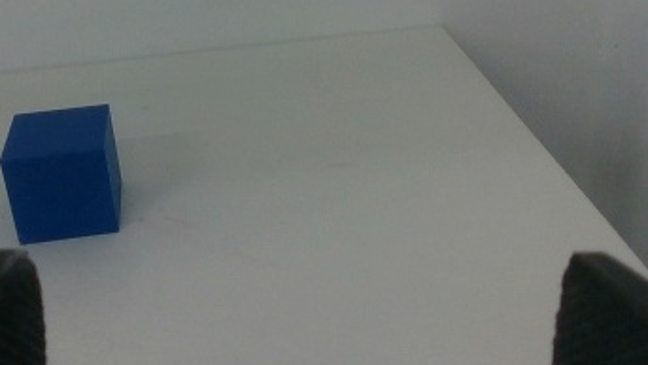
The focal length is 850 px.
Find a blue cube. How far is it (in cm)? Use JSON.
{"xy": [63, 173], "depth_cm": 43.2}
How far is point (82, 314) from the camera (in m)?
0.394
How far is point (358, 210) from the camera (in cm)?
45.6
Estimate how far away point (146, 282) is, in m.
0.412
